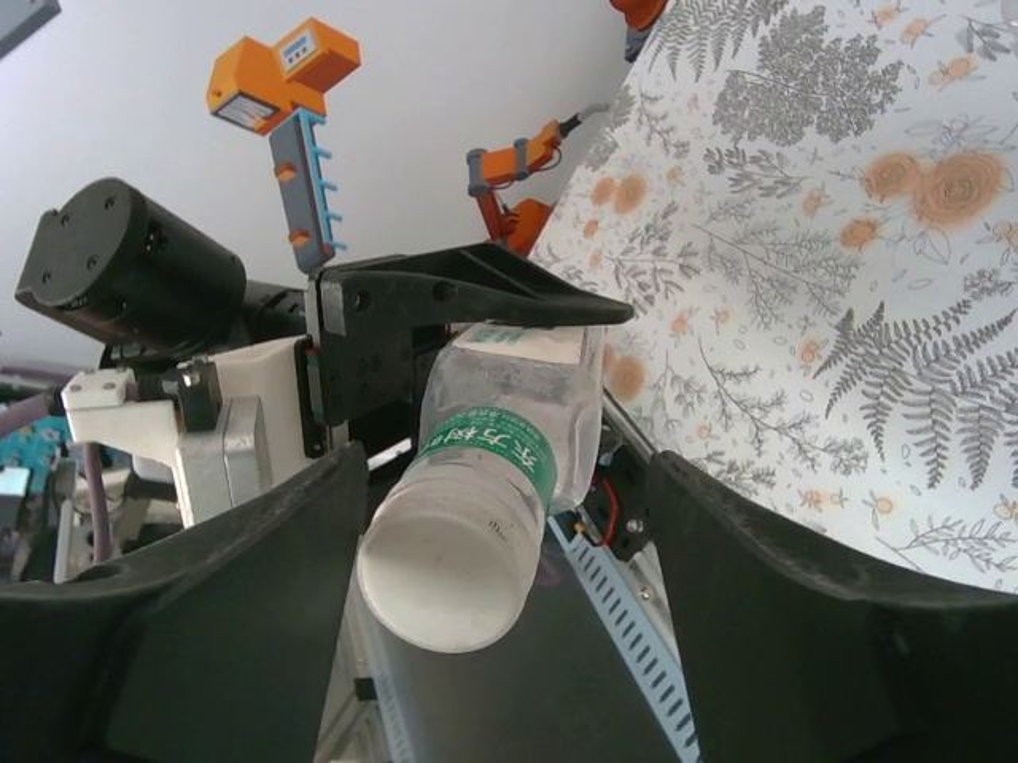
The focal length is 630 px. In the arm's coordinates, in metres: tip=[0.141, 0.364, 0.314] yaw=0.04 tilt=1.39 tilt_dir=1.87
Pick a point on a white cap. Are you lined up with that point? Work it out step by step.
White cap: at (446, 569)
Going straight down, the gripper lands at: (989, 553)
Offset right in the picture ≈ -0.004 m
Offset up in the picture ≈ -0.026 m
Picture right, in the arm's axes = (cos(yaw), sin(yaw)) = (cos(0.04), sin(0.04)) = (0.999, 0.040)
Picture up, in the arm's axes = (-sin(yaw), cos(yaw)) = (-0.040, 0.999)
Move = offset right * picture right + offset up * picture up = -0.004 * (0.999, 0.040) + (-0.026) * (-0.040, 0.999) = (-0.003, -0.026) m
Target = tip + move = (0.141, 0.364) + (-0.003, -0.026) = (0.138, 0.338) m
Length of the move = sqrt((-0.003)^2 + (-0.026)^2) = 0.026 m
Lined up (within 0.02 m)? 0.026 >= 0.02, so no
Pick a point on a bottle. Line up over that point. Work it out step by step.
Bottle: at (509, 398)
Going straight down, the gripper lands at: (989, 553)
Offset right in the picture ≈ -0.026 m
Offset up in the picture ≈ 0.028 m
Picture right, in the arm's axes = (cos(yaw), sin(yaw)) = (cos(0.04), sin(0.04)) = (0.999, 0.040)
Picture up, in the arm's axes = (-sin(yaw), cos(yaw)) = (-0.040, 0.999)
Move = offset right * picture right + offset up * picture up = -0.026 * (0.999, 0.040) + 0.028 * (-0.040, 0.999) = (-0.027, 0.027) m
Target = tip + move = (0.141, 0.364) + (-0.027, 0.027) = (0.114, 0.391) m
Length of the move = sqrt((-0.027)^2 + 0.027^2) = 0.038 m
Lined up already (within 0.02 m)? 0.038 >= 0.02, so no
